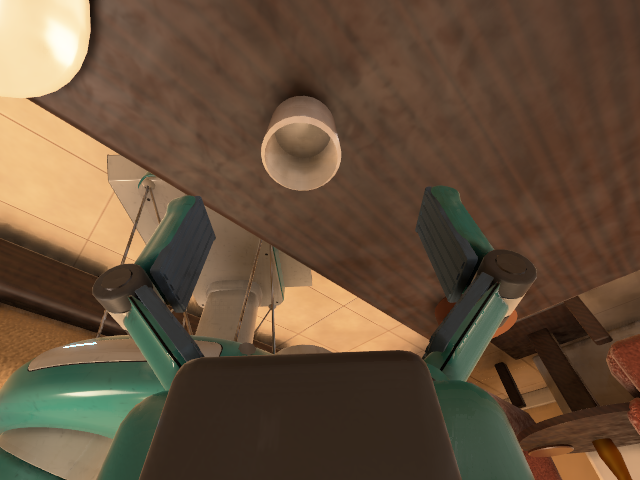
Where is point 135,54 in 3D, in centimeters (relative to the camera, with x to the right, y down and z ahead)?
(-18.3, -18.4, 29.2)

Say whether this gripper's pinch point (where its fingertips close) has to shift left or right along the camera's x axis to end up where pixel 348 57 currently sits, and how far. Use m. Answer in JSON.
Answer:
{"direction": "right", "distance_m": 0.032}

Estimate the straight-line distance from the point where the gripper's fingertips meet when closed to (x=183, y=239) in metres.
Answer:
0.056

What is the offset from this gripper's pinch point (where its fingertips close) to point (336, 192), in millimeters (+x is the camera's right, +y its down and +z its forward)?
(25, -53, 271)

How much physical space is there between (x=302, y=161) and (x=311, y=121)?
9.0cm

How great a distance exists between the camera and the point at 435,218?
0.116 meters

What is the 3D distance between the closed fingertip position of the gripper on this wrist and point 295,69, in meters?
0.236

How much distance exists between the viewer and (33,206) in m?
0.989

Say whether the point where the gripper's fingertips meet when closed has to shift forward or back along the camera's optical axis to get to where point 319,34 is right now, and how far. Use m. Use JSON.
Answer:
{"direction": "forward", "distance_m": 0.148}

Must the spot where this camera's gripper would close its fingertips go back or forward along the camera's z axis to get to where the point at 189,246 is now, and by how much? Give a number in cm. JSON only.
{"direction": "back", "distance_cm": 2.1}

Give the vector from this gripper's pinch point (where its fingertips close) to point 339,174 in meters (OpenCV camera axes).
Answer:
(0.028, -0.073, 0.252)

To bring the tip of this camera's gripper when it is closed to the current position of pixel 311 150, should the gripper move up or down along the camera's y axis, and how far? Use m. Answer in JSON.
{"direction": "up", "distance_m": 0.095}

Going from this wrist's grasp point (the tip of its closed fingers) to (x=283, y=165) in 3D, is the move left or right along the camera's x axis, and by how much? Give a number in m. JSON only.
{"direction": "left", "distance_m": 0.039}

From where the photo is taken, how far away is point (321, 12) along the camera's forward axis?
27.3 centimetres

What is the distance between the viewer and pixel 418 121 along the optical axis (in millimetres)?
343

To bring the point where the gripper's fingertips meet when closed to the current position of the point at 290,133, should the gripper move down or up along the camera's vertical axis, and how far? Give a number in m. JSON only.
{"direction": "up", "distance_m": 0.111}

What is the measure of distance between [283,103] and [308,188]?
3.69 inches

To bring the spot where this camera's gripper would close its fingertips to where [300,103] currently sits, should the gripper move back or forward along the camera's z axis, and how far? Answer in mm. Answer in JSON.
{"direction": "forward", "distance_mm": 161}

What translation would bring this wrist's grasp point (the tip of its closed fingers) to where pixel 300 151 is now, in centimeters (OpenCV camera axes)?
(-2.1, -9.4, 22.1)

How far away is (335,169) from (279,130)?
0.300 feet
